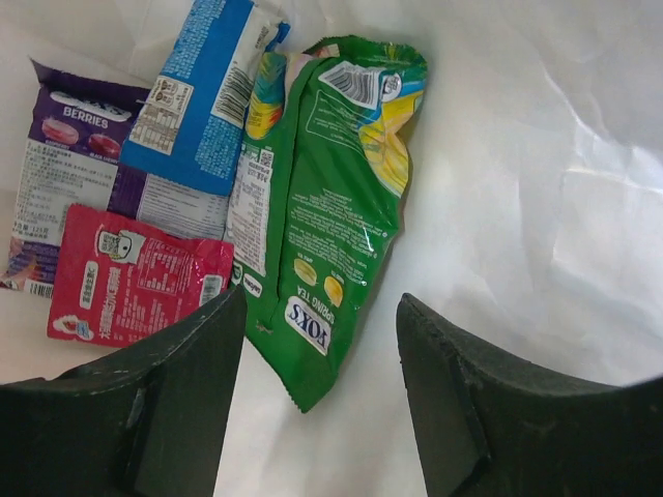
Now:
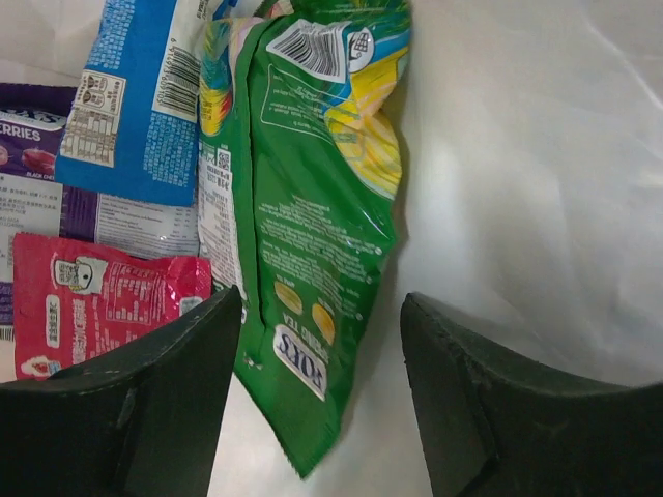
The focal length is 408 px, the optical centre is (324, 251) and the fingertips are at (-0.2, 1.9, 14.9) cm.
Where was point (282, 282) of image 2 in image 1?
[302, 259]
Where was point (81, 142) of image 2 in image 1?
[148, 131]
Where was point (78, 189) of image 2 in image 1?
[132, 172]
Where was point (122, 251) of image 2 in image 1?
[159, 229]
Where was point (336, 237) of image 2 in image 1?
[353, 222]
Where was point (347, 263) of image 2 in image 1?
[360, 241]
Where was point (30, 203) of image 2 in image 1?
[88, 179]
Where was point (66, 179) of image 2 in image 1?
[128, 160]
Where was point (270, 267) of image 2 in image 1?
[293, 246]
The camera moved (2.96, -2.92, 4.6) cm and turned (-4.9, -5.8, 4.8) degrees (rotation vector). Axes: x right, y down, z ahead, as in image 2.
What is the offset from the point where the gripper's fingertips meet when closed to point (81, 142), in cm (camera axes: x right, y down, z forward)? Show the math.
Match in image 1: (148, 131)
Lens distortion: small
Without the rotation = (148, 131) rotated by (4.9, 5.8, -4.8) degrees = (180, 111)
Disparity in x = 180 − 81 = 99 px
Pixels from centre = 180 − 324 = -144 px
Depth = (focal length × move right − pixels from centre × move ahead) ÷ disparity = (408 × 2.96 − (-144) × 4.6) ÷ 99 = (1207.68 − (-662.4)) ÷ 99 = 1870.08 ÷ 99 = 18.9 cm
Right of the camera ≈ -11.4 cm
Down from the camera ≈ -5.1 cm
From the fingertips = (right, down, depth) − fingertips = (-11.4, -5.1, 18.9) − (-0.2, 1.9, 14.9) = (-11.2, -7.0, 4.0) cm
Between the fingers? no
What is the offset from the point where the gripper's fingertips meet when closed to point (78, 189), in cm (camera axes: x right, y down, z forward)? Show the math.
Match in image 1: (132, 172)
Lens distortion: small
Without the rotation = (132, 172) rotated by (4.9, 5.8, -4.8) degrees = (170, 154)
Disparity in x = 170 − 78 = 92 px
Pixels from centre = 170 − 324 = -154 px
Depth = (focal length × move right − pixels from centre × move ahead) ÷ disparity = (408 × 2.96 − (-154) × 4.6) ÷ 92 = (1207.68 − (-708.4)) ÷ 92 = 1916.08 ÷ 92 = 20.8 cm
Right of the camera ≈ -12.7 cm
Down from the camera ≈ -3.2 cm
From the fingertips = (right, down, depth) − fingertips = (-12.7, -3.2, 20.8) − (-0.2, 1.9, 14.9) = (-12.5, -5.1, 5.9) cm
Between the fingers? no
